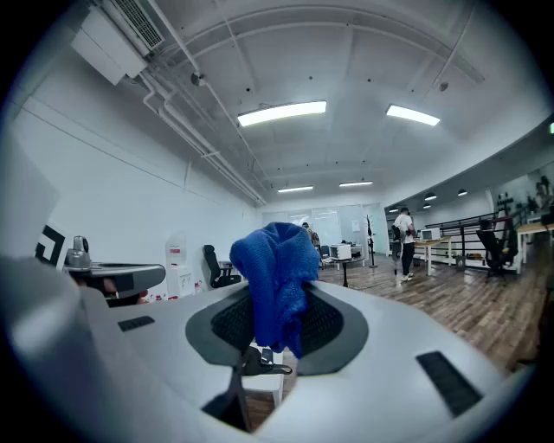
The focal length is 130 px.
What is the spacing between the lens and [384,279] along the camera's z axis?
2.903 metres

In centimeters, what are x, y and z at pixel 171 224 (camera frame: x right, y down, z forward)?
(-181.4, 10.3, 186.8)

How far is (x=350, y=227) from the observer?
5374mm

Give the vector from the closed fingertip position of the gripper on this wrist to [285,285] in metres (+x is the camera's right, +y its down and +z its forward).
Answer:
(0.012, -0.005, -0.019)

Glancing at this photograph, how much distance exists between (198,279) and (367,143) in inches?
225.51

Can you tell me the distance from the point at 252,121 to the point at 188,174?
5.566ft

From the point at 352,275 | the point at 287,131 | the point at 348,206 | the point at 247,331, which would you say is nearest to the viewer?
the point at 247,331

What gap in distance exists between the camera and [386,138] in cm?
291.5

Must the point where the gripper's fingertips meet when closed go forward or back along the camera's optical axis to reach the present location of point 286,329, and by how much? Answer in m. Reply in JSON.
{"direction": "back", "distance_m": 0.031}

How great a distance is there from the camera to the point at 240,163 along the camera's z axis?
427.2cm

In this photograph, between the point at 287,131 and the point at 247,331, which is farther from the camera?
the point at 287,131

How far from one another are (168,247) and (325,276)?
4462 mm

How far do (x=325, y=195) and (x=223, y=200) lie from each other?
435.5 cm

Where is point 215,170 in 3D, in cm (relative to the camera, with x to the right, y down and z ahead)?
(-175.7, -135.8, 335.0)

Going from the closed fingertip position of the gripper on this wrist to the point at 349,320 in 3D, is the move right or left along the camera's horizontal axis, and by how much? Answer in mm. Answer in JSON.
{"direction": "right", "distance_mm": 40}

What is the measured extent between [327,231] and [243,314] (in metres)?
5.949

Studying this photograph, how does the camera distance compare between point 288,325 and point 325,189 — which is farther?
point 325,189

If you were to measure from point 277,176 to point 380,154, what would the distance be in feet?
13.280

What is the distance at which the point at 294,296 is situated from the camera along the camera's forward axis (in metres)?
0.082

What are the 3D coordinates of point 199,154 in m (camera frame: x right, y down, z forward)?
(-1.885, -1.526, 2.668)

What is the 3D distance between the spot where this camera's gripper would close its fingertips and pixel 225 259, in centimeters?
380.0

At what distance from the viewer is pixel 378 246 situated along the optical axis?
5068mm

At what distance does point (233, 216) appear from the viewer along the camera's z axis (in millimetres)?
4165

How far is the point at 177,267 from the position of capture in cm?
164.7

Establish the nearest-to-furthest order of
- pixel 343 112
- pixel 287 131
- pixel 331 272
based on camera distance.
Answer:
pixel 343 112 < pixel 287 131 < pixel 331 272

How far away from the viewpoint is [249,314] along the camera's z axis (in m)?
0.079
